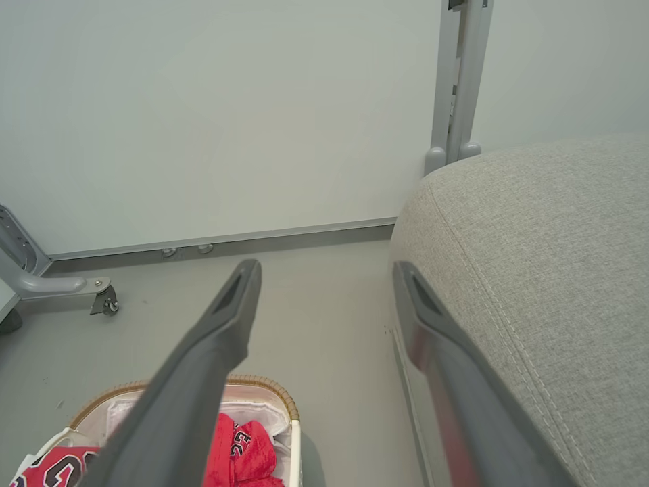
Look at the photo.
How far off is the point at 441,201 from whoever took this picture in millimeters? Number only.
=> 361
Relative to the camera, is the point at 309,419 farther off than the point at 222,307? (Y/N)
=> Y
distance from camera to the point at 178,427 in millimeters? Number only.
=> 60
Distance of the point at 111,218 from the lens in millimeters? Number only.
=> 738
